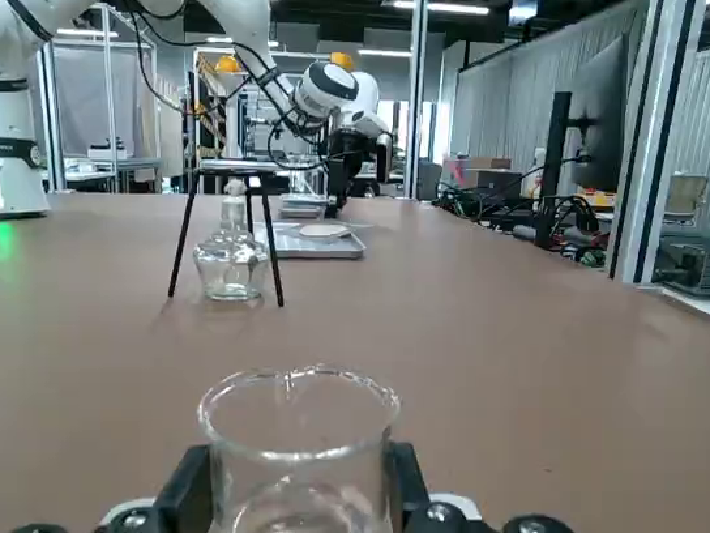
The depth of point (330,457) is 4.9 in.
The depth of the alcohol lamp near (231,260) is 19.0 in.
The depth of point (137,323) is 16.3 in.
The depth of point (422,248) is 32.5 in.
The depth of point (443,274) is 25.6 in.
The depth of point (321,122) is 39.4 in.
